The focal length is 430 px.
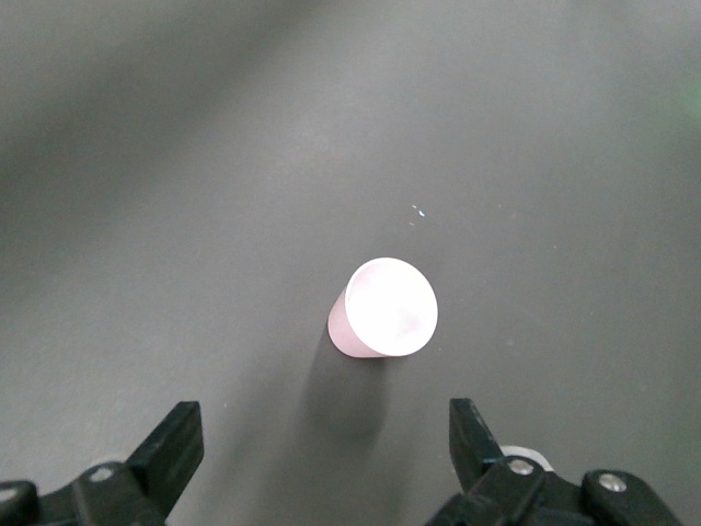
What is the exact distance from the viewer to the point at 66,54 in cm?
38.1

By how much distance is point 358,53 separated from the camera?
1.666 feet

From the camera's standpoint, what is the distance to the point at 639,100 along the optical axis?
2.278ft

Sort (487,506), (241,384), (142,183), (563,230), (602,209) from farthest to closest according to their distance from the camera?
(602,209)
(563,230)
(142,183)
(241,384)
(487,506)

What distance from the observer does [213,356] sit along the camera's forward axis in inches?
13.43

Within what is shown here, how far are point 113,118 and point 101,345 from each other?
202 mm

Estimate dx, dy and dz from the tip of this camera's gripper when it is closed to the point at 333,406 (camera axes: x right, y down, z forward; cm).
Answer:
(-0.7, 5.6, 19.7)

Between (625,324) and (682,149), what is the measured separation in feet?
1.244

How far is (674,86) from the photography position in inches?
29.48

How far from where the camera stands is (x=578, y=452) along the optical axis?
0.431 metres

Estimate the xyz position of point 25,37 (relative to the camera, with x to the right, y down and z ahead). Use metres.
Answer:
(-0.290, -0.203, 0.373)

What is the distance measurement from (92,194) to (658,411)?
2.060 feet

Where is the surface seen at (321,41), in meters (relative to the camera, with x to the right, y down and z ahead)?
(-0.038, -0.265, 0.494)

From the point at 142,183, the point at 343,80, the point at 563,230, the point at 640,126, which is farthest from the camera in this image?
the point at 640,126

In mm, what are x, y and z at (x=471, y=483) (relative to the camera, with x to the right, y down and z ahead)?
(33, 61, 120)

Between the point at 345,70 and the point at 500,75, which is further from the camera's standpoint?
the point at 500,75

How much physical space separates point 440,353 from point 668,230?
0.437 metres

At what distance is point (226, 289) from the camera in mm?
362

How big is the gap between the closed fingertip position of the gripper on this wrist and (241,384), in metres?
0.197

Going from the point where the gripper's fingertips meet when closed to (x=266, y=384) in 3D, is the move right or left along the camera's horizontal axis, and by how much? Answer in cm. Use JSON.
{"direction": "left", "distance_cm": 6.1}

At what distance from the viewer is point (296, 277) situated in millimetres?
388

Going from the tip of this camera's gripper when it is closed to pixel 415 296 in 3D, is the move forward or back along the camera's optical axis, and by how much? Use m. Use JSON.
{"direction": "forward", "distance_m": 0.181}

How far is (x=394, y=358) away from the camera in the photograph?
0.396 meters

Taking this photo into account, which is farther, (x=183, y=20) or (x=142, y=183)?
(x=183, y=20)

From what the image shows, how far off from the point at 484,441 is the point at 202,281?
11.51 inches

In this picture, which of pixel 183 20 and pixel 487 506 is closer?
pixel 487 506

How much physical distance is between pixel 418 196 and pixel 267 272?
191mm
